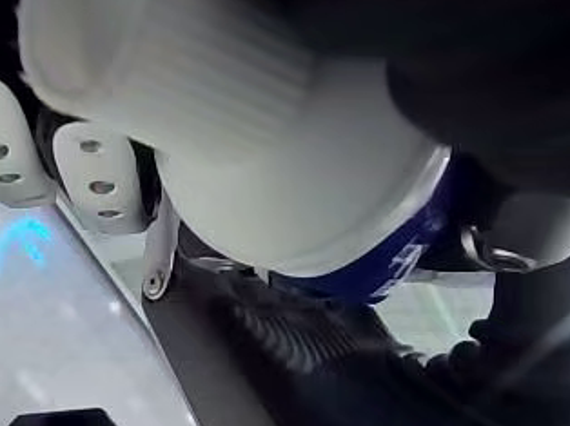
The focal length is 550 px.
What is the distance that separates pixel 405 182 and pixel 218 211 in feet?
0.10

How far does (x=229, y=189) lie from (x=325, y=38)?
0.03 m

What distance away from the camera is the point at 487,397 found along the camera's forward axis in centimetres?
11.7

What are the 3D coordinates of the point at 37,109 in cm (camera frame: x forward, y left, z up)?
(9.0, 4.1, 1.7)

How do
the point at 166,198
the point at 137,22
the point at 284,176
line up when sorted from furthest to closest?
the point at 166,198 > the point at 284,176 > the point at 137,22

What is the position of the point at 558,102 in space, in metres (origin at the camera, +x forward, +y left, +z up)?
(0.055, -0.026, 0.010)

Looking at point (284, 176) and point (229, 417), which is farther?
point (229, 417)

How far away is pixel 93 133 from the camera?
0.09 metres

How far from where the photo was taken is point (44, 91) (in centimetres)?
6.4

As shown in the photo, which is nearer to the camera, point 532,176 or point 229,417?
point 532,176

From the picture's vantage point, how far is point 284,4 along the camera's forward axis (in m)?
0.07

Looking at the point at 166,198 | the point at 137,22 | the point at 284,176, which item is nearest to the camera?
the point at 137,22

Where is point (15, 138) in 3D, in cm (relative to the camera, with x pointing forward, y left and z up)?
(9.3, 4.7, 1.3)

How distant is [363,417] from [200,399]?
3.8 cm

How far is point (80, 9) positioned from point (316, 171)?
0.04 m

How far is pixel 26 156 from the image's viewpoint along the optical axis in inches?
3.85

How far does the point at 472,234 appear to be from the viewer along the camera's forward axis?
0.11 meters

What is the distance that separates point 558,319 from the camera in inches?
4.54

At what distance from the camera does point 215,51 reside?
63 mm

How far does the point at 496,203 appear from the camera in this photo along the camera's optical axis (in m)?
0.10

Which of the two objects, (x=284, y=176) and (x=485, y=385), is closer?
(x=284, y=176)

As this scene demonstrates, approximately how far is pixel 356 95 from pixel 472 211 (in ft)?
0.15

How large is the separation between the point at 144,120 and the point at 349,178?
2.9cm
